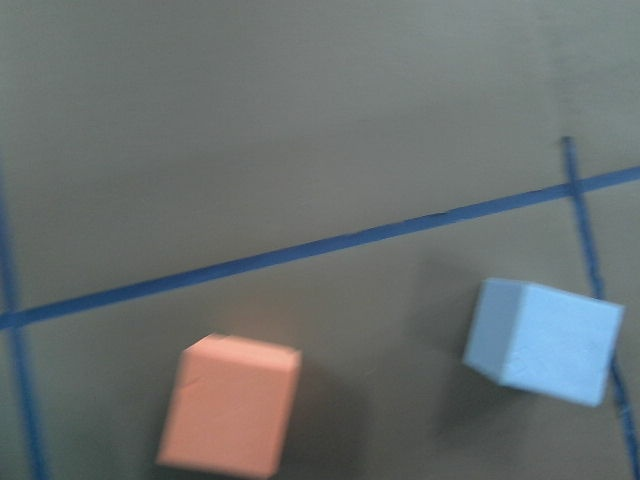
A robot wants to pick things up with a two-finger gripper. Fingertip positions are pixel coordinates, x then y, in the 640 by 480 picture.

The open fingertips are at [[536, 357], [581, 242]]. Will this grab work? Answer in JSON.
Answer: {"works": false, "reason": "finger_hits_object"}

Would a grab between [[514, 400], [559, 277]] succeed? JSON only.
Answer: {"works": true}

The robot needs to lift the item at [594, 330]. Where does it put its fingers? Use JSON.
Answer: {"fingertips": [[524, 403], [550, 273]]}

